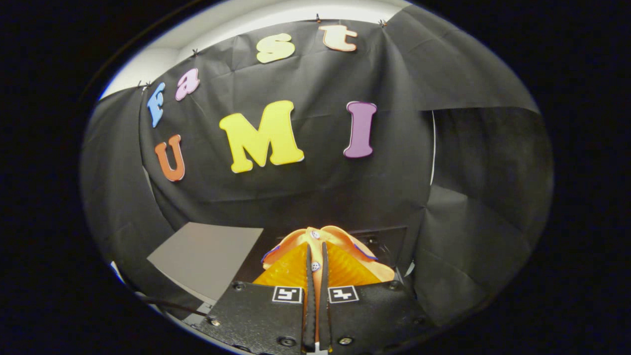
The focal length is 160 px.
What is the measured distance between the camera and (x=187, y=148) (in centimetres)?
64.2

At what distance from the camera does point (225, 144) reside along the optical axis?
0.639 metres

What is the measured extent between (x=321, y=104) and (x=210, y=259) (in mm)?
739

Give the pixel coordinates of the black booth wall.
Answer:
[469,237]

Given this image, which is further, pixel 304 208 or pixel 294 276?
pixel 304 208

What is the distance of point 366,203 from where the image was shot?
31.53 inches

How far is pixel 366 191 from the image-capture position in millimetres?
777

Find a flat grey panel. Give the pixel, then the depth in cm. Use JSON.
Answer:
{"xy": [208, 256], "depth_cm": 30.1}

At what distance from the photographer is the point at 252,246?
1.189 ft

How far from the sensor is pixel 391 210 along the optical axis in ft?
2.543

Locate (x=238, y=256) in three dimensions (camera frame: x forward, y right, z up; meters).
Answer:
(0.320, -0.193, -0.225)

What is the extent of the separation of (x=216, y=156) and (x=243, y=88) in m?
0.394

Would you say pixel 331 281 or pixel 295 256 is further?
pixel 295 256

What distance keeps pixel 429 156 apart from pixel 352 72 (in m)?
0.565

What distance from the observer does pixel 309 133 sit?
0.652 meters

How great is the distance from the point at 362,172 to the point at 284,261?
69.9 cm

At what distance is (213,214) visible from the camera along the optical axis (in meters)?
0.774

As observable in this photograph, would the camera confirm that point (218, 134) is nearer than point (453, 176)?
No

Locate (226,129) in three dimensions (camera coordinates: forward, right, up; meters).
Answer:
(0.609, -0.401, 0.248)
